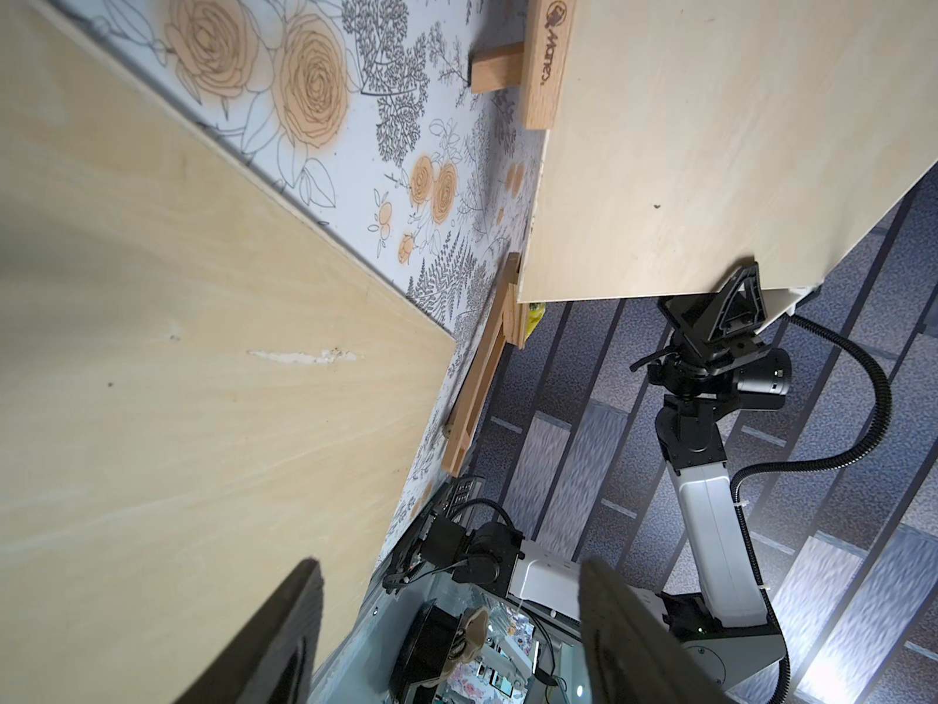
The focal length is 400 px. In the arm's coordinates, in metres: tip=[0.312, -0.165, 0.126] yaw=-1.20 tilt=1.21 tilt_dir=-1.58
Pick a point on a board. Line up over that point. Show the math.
Board: pixel (161, 382)
Going straight down, the gripper lands at: (152, 436)
Gap right in the picture ≈ 0.010 m
Gap up in the picture ≈ 0.012 m
Picture right, in the arm's axes = (cos(yaw), sin(yaw)) = (cos(-1.20), sin(-1.20)) = (0.362, -0.932)
Picture up, in the arm's axes = (-sin(yaw), cos(yaw)) = (0.932, 0.362)
Move = gap right · picture right + gap up · picture up = 0.010 · (0.362, -0.932) + 0.012 · (0.932, 0.362) = (0.015, -0.005) m
New position = tip + move = (0.312, -0.165) + (0.015, -0.005) = (0.327, -0.170) m
Distance to move = √(0.015² + (-0.005)²) = 0.016 m
Lined up before the move (within 0.02 m)? 0.016 < 0.02, so yes
